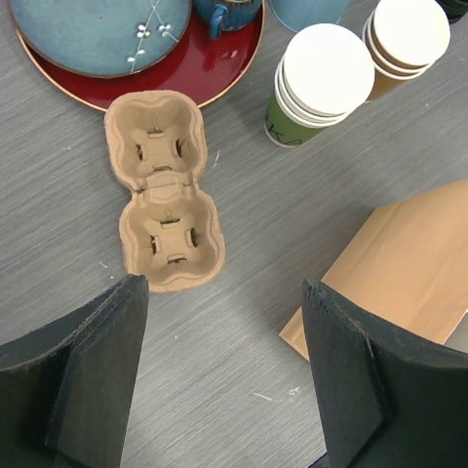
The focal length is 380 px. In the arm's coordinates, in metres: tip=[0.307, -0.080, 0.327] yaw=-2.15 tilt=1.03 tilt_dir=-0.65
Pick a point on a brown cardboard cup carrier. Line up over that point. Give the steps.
Brown cardboard cup carrier: pixel (169, 224)
Where the gripper would land: (193, 290)
Gap right in the picture ≈ -0.030 m
Gap up in the picture ≈ 0.073 m
Picture right, in the arm's axes = (cos(yaw), sin(yaw)) = (cos(-2.15), sin(-2.15)) = (-0.547, -0.837)
Picture up, in the arm's axes = (-sin(yaw), cos(yaw)) = (0.837, -0.547)
Move = gap right × picture right + gap up × picture up = -0.030 × (-0.547, -0.837) + 0.073 × (0.837, -0.547) = (0.078, -0.015) m
Goal = tip + move = (0.307, -0.080) + (0.078, -0.015) = (0.385, -0.095) m
Length of the move = √(0.078² + (-0.015)²) = 0.079 m
Lined up before moving (within 0.02 m)? 0.079 ≥ 0.02, so no
